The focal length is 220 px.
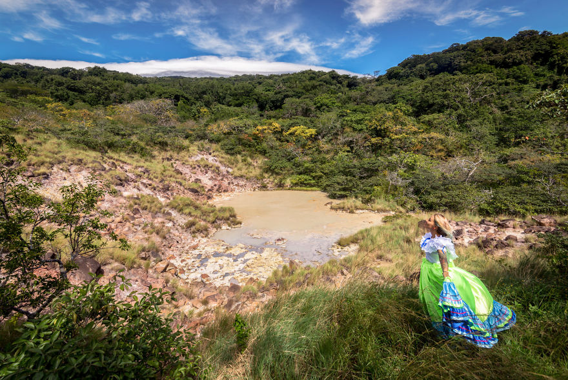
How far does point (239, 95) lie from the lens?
129 feet

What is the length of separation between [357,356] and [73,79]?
58.9m

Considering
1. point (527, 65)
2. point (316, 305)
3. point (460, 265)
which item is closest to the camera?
point (316, 305)

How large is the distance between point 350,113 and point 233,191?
638 inches

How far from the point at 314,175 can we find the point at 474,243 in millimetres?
11572

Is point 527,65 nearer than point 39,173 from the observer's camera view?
No

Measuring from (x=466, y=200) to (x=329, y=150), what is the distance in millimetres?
11348

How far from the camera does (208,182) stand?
15.4m

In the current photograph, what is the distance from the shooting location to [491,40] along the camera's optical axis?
129 ft

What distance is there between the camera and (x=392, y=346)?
85.5 inches

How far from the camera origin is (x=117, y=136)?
47.6 ft

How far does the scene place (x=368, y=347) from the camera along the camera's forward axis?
2037 mm

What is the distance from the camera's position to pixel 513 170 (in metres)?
11.3

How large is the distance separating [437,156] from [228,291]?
17.8 m

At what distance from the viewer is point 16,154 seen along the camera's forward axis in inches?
94.0

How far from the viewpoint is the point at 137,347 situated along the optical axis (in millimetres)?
1464

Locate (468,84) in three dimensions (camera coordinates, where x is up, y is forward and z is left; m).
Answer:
(11.48, 24.38, -20.24)

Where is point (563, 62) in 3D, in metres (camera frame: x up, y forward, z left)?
(15.32, 26.77, -33.54)

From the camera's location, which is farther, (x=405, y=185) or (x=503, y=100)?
(x=503, y=100)

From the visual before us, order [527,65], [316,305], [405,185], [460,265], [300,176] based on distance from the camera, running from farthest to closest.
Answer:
[527,65]
[300,176]
[405,185]
[460,265]
[316,305]

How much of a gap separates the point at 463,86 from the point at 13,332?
33.5 meters

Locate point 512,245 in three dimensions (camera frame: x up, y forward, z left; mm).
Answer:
(-1454, 5867, -6010)
